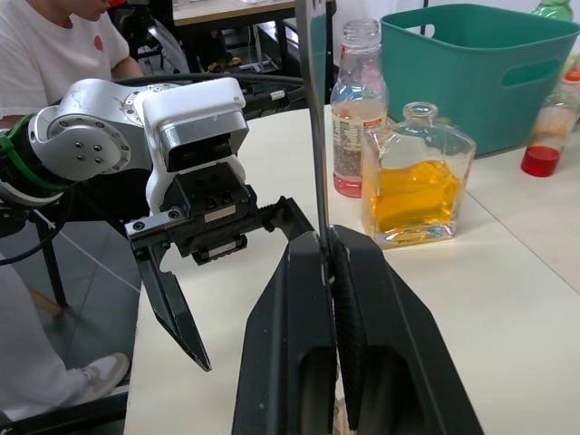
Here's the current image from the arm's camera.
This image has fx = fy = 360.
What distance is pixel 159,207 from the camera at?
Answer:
8.7 inches
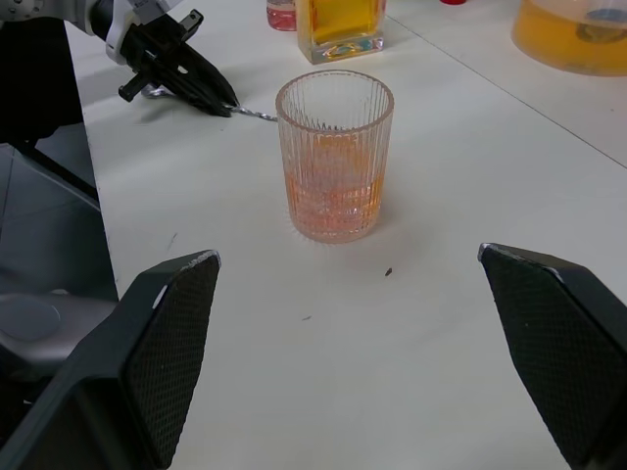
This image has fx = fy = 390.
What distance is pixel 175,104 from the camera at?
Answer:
15.1 inches
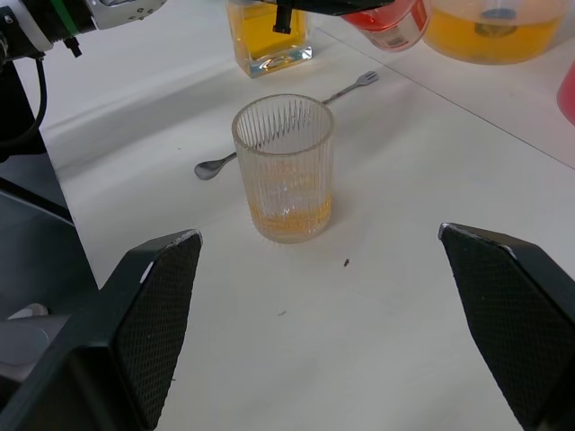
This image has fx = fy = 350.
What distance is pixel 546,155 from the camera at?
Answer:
12.7 inches
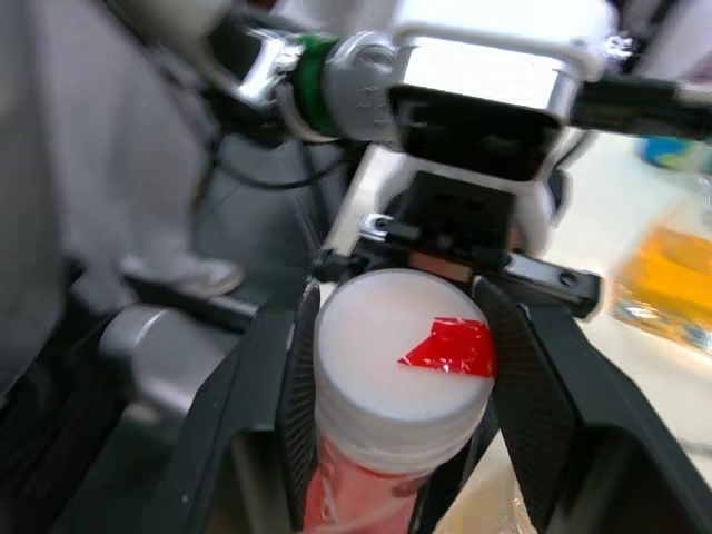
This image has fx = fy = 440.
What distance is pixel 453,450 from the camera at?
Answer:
3.6 inches
